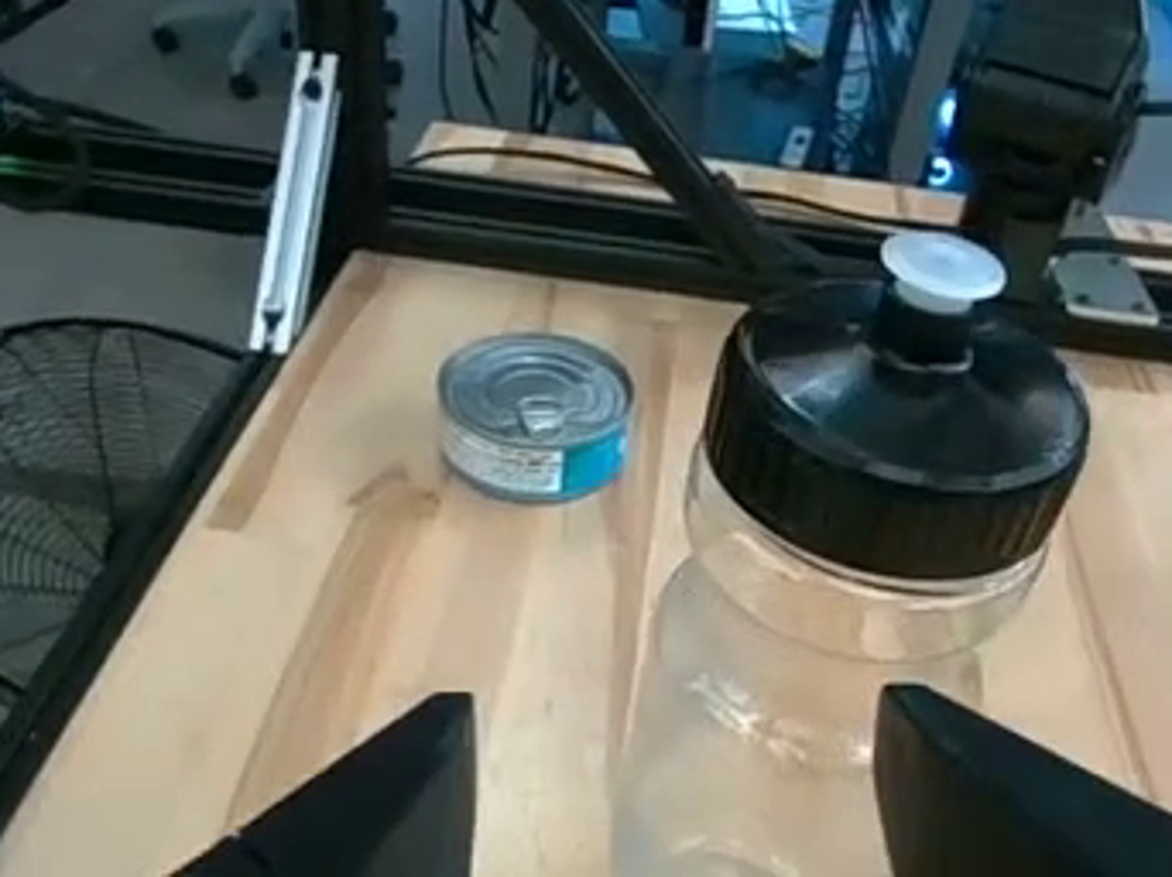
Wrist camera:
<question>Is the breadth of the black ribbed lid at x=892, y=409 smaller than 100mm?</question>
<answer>Yes.</answer>
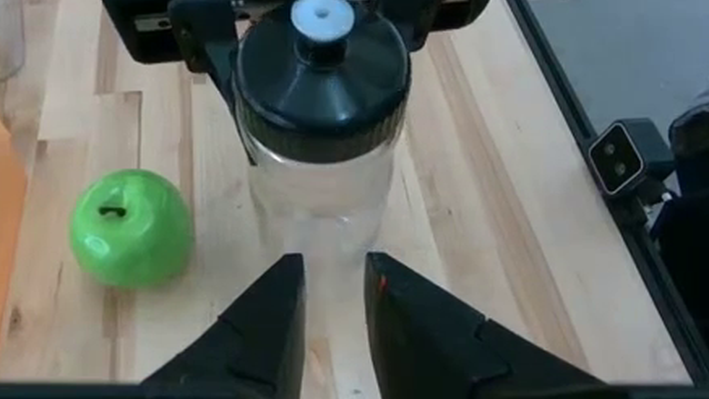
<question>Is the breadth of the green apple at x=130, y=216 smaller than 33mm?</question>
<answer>No.</answer>
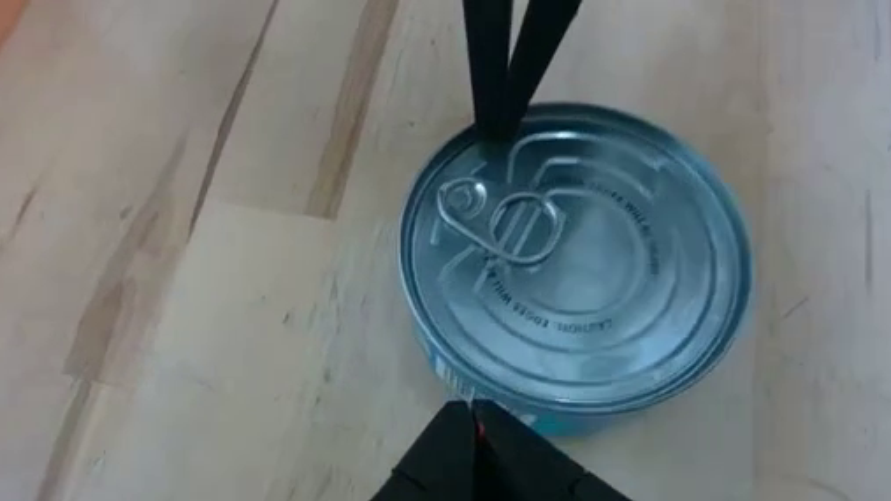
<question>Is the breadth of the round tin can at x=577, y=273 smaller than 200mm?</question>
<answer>Yes.</answer>
